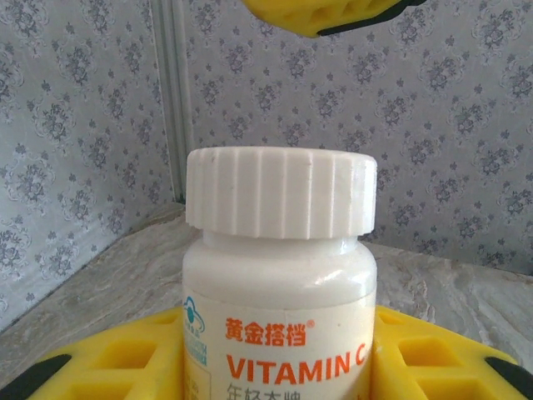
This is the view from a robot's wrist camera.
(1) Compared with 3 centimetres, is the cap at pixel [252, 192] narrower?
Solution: yes
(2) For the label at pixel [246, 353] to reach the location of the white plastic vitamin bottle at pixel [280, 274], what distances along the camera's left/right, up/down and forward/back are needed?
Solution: 0.6 centimetres to the right, then 1.4 centimetres up, then 0.1 centimetres back
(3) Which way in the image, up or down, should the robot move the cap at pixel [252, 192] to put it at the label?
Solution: down
